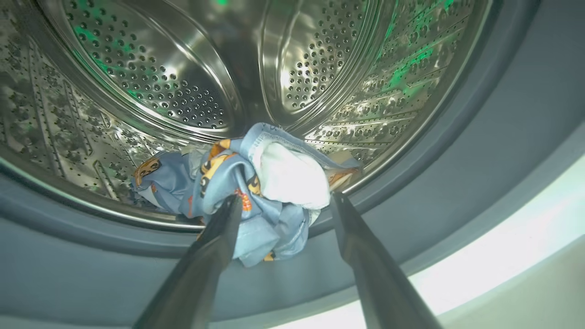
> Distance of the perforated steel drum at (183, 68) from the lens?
Close to 30.2cm.
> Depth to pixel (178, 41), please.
Roughly 28.6cm from the viewpoint.
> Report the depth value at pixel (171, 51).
That's 28.9cm.
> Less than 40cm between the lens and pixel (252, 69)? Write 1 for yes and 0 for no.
1
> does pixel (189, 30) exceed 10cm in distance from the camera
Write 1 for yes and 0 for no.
1
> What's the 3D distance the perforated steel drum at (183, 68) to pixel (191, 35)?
Close to 4.5cm.
